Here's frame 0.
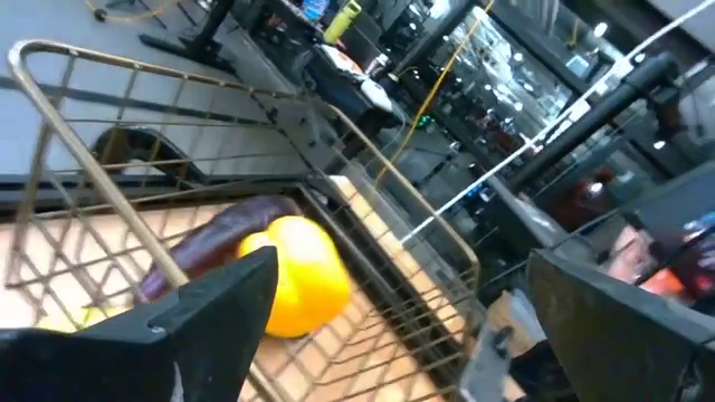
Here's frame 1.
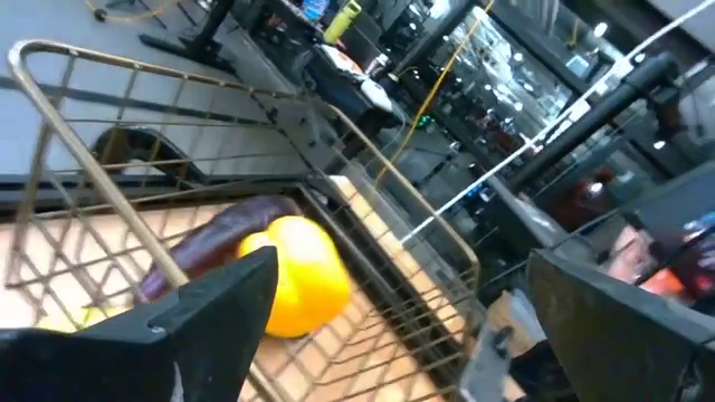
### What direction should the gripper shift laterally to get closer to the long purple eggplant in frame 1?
left

